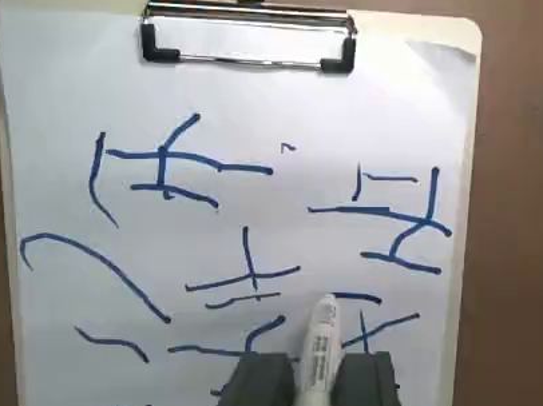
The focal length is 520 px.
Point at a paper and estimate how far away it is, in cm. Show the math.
Pixel: (190, 202)
Opposite edges: (8, 229), (466, 198)
Span in the image = sqrt((466 - 8)^2 + (229 - 198)^2) = 459 px
True span ≈ 22.0 cm
Distance from the camera = focal length * true span / span in the image = 520 * 22.0 / 459 = 24.9 cm
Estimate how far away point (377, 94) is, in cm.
24.9
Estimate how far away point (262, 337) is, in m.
0.26
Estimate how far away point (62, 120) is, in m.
0.23
